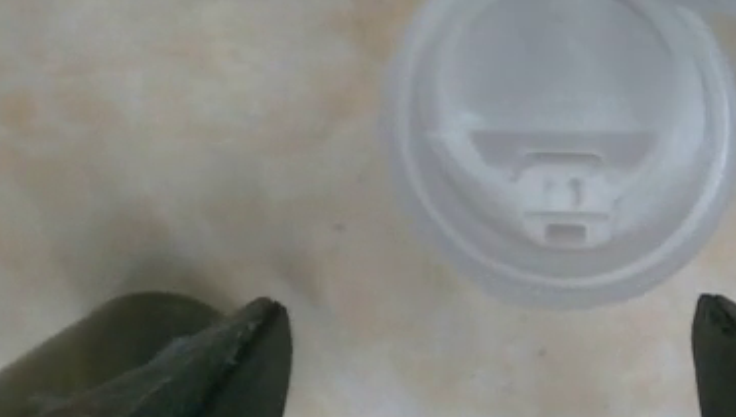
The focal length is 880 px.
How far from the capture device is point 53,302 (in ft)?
1.038

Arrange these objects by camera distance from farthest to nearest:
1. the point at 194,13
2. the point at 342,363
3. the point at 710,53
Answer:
the point at 342,363, the point at 194,13, the point at 710,53

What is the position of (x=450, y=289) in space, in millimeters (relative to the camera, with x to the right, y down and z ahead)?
(26, 25, 266)

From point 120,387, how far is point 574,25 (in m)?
0.155

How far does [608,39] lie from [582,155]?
0.033 m

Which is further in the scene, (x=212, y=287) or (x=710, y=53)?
(x=212, y=287)

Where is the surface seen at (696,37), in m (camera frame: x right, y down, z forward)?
(0.083, -0.043, 0.213)

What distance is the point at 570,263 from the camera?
9.84 inches

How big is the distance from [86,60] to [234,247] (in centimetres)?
7.0

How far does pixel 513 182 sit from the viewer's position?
24.5 centimetres

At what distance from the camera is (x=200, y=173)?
277 mm

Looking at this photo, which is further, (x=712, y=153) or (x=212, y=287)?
(x=212, y=287)

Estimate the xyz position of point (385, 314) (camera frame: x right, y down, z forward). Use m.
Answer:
(0.006, 0.033, 0.277)

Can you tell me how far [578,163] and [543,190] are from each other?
0.013 m

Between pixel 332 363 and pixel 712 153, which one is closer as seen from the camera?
pixel 712 153

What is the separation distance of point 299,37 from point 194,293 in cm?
9.6

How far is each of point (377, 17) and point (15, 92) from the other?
11.9 cm

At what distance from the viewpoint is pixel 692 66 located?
216mm

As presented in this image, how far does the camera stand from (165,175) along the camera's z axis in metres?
0.282

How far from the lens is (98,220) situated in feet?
0.973

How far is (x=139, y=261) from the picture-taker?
29.8 cm

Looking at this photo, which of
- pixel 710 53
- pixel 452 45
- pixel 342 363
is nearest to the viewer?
pixel 710 53

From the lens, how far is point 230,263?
0.287 metres
